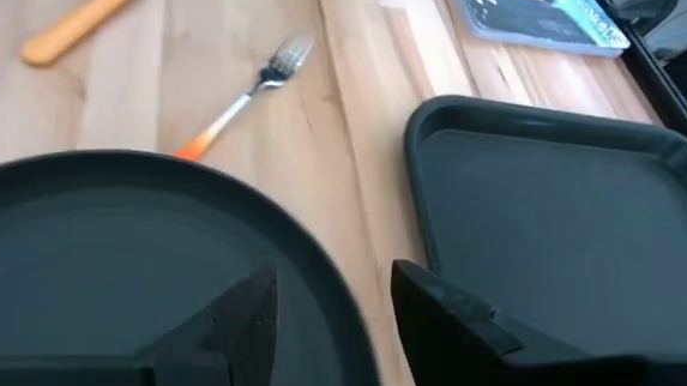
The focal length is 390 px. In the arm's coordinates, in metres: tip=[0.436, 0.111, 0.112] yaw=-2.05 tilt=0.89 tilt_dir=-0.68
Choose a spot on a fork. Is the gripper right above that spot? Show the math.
Fork: pixel (289, 56)
Where the gripper would land: (270, 346)
Offset right in the picture ≈ 0.004 m
Offset up in the picture ≈ 0.229 m
Picture right, in the arm's axes = (cos(yaw), sin(yaw)) = (cos(-2.05), sin(-2.05)) = (-0.461, -0.887)
Picture up, in the arm's axes = (-sin(yaw), cos(yaw)) = (0.887, -0.461)
Move = offset right * picture right + offset up * picture up = 0.004 * (-0.461, -0.887) + 0.229 * (0.887, -0.461) = (0.201, -0.109) m
Target = tip + move = (0.436, 0.111) + (0.201, -0.109) = (0.637, 0.002) m
Length of the move = sqrt(0.201^2 + (-0.109)^2) = 0.229 m
Lined up (within 0.02 m)? 0.229 >= 0.02, so no
